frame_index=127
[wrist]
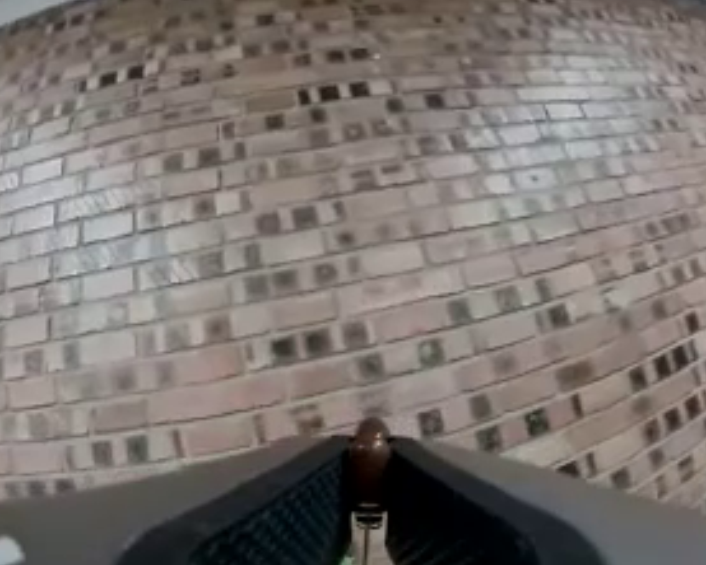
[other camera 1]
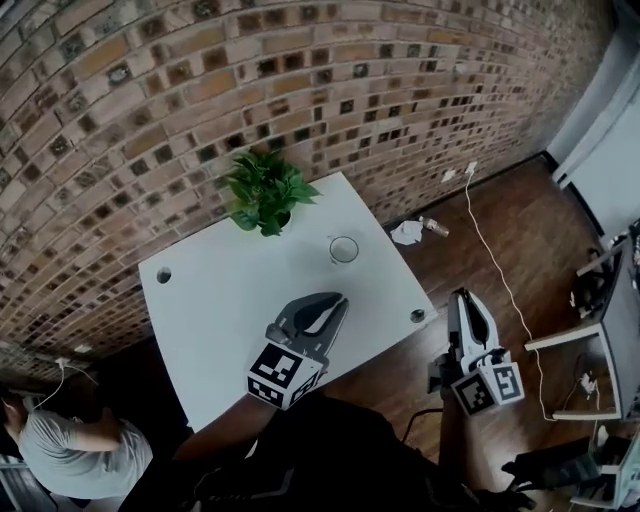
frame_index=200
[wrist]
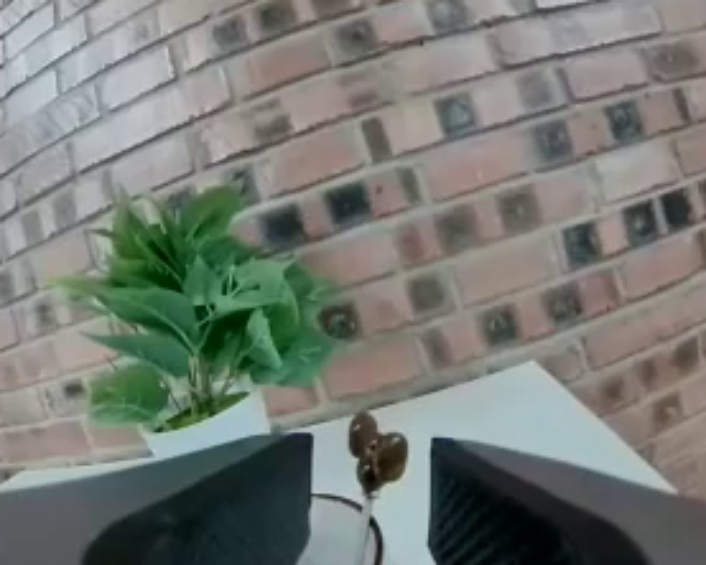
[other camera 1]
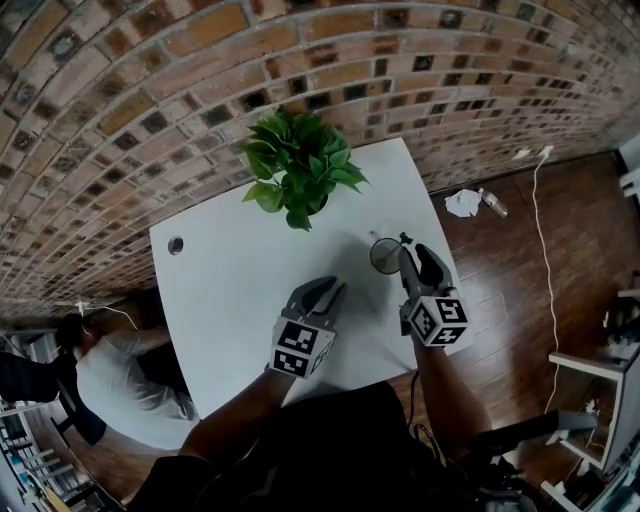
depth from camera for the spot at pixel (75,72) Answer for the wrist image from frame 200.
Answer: Roughly 42.3cm.
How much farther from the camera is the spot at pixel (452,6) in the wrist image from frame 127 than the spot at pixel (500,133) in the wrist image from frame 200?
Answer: 55.6cm.
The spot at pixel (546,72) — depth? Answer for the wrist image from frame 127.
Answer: Roughly 89.6cm.
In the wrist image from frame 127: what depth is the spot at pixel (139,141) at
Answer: Roughly 75.5cm.
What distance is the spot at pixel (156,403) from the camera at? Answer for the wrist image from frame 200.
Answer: Roughly 26.3cm.
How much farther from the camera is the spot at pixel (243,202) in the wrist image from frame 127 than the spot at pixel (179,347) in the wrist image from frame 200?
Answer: 45.5cm.
